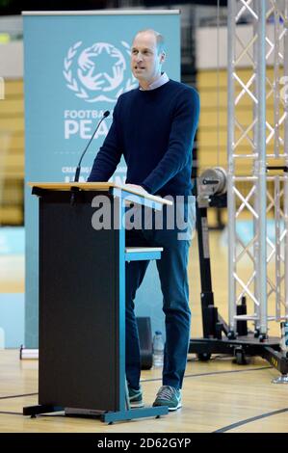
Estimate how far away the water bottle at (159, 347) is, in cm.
1171.1
